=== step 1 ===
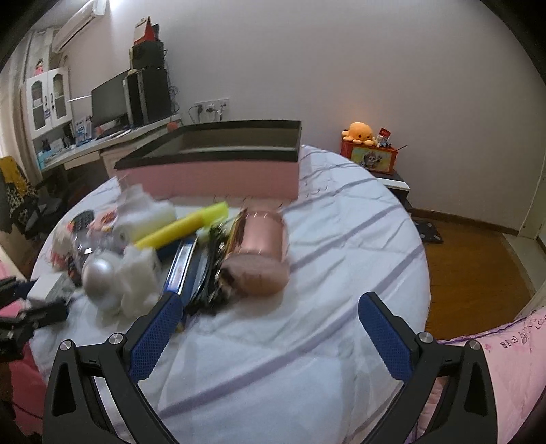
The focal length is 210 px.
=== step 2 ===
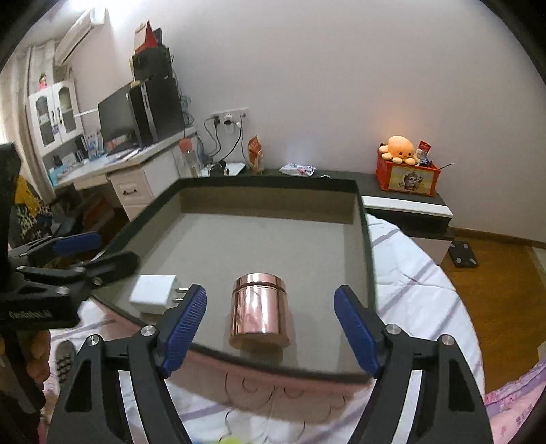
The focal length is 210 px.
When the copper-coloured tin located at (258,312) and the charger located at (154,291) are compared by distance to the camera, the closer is the copper-coloured tin.
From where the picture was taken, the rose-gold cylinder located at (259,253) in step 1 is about 5.0 inches away.
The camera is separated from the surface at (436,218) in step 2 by 31.6 inches.
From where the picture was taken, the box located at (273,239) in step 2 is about 10.4 inches away.
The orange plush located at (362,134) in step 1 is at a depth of 39.0 inches.
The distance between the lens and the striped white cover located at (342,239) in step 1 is 7.3 inches.
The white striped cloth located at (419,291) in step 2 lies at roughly 6.8 inches from the camera.
